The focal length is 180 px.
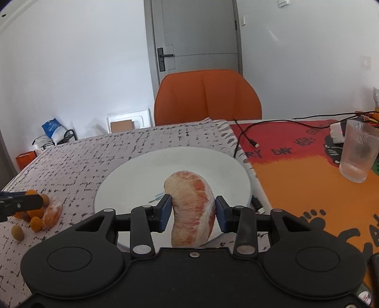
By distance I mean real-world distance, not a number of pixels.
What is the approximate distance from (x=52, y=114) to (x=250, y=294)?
2329mm

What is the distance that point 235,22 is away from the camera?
4.335 ft

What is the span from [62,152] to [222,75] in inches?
29.09

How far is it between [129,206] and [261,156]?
0.264 meters

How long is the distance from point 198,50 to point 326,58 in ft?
3.995

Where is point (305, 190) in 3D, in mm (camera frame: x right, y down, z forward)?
(178, 54, 240)

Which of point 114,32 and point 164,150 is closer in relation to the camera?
point 164,150

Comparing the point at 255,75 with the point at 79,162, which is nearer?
the point at 79,162

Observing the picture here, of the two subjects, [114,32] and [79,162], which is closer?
[79,162]

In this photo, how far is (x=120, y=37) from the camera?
4.272 ft

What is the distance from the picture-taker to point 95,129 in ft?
5.483

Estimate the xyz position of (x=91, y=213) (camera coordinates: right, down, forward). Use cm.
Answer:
(-15.7, 8.6, 22.7)

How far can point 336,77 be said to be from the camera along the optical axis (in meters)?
0.495

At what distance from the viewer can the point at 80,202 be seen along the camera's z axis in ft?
0.816

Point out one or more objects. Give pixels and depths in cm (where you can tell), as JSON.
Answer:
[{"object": "clear glass", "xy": [359, 152]}, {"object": "white charger", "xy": [338, 130], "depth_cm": 34.1}, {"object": "peeled pomelo segment", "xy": [191, 208], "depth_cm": 12.4}, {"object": "black cable", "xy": [253, 143]}, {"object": "white plate", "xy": [147, 175], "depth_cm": 28.3}]

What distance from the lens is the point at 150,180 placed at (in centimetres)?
27.7

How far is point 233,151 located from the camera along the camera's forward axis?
344 mm

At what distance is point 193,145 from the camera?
15.56 inches
